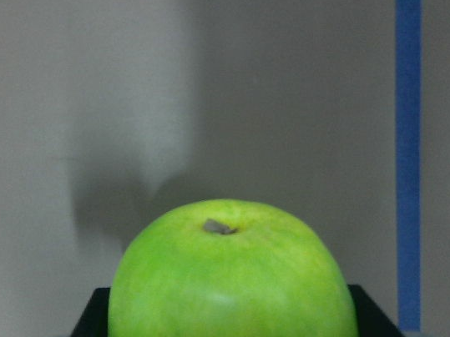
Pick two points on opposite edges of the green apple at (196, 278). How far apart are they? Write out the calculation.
Physical size ≈ 7.5 cm
Edge pixels: (114, 278), (343, 278)
Apparent size = 343 − 114 = 229 px
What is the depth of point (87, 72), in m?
0.158
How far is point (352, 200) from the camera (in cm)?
16.6
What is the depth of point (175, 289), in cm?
11.0
